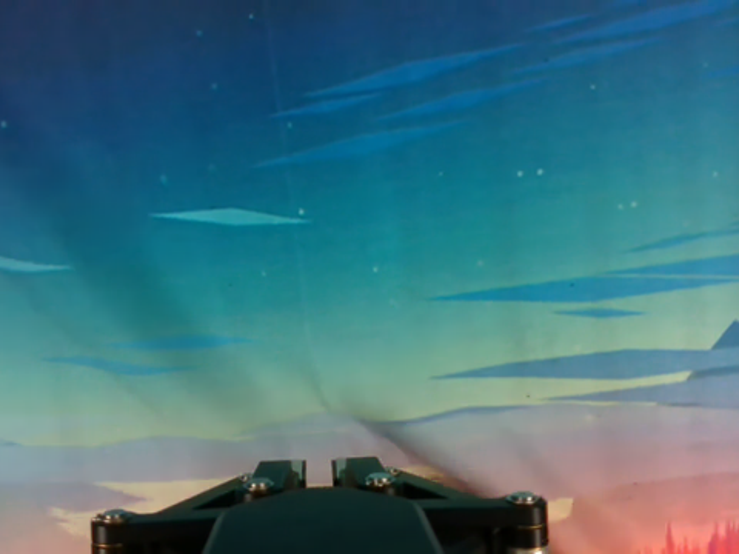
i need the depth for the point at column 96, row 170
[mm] Roughly 284 mm.
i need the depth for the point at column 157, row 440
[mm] Roughly 305 mm.
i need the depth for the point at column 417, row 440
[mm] Roughly 313 mm.
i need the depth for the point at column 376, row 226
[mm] Roughly 296 mm.
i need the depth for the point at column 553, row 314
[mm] Roughly 308 mm.
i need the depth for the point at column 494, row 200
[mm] Roughly 298 mm.
